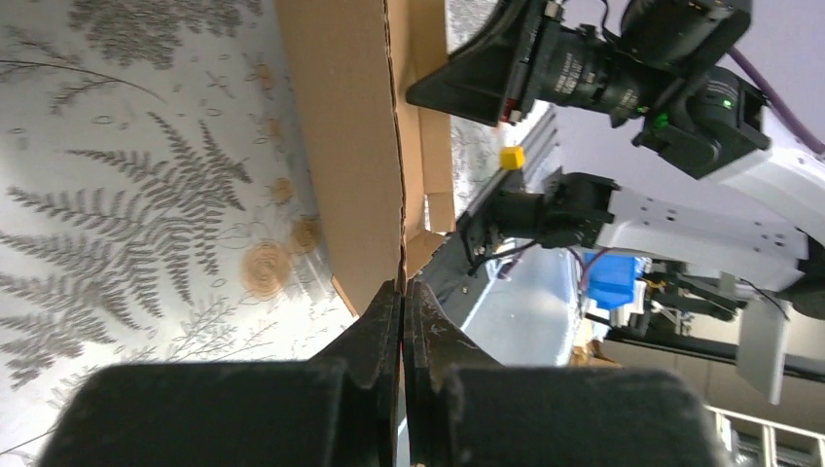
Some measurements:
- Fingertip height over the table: 16.5 centimeters
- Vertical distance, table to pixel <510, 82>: 11.9 centimeters
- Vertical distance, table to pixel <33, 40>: 0.0 centimeters
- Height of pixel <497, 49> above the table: 11.1 centimeters
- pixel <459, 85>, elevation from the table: 8.1 centimeters
